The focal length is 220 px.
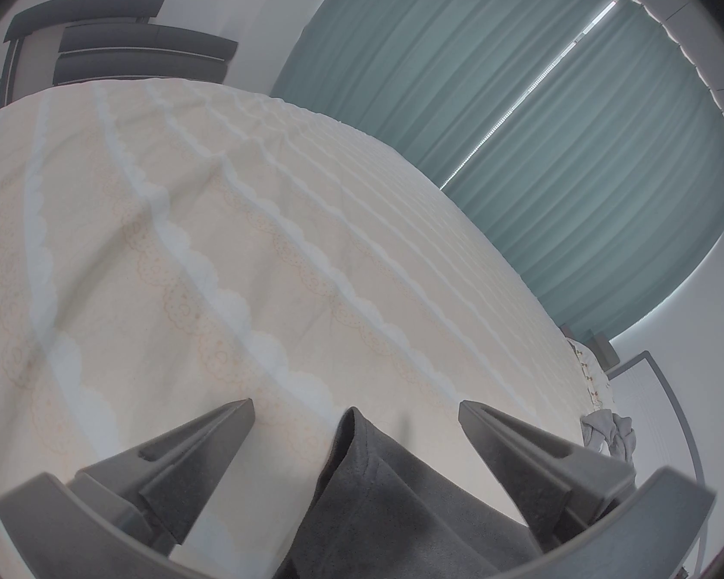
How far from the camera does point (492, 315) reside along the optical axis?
1.078 ft

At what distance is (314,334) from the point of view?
0.406 ft

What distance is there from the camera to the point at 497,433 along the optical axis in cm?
6.4

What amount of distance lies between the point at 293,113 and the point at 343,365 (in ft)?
1.83

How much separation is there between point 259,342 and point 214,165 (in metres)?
0.16

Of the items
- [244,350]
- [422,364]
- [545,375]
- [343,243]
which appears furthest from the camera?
[545,375]

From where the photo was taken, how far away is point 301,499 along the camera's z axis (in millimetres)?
68

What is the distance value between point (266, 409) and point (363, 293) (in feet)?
0.35

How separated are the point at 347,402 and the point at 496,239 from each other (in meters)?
1.56

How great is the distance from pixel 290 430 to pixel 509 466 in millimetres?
87

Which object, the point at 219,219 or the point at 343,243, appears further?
the point at 343,243

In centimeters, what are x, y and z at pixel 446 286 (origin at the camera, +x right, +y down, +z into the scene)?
(10.8, -0.4, 27.7)

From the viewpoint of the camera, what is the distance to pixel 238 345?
0.09 metres

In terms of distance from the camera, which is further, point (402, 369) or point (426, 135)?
point (426, 135)

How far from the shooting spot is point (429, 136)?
1.25 metres

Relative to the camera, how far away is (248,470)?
6.5cm

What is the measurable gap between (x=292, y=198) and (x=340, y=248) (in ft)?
0.22

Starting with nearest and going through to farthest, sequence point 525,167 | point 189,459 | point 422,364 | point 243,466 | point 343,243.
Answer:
point 189,459 < point 243,466 < point 422,364 < point 343,243 < point 525,167

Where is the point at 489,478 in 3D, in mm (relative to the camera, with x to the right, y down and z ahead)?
(102, 147, 127)

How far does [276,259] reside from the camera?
0.457 ft

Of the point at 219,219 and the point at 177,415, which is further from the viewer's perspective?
the point at 219,219

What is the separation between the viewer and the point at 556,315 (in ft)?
4.36

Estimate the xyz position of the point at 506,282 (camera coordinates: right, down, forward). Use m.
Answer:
(0.426, -0.023, 0.595)
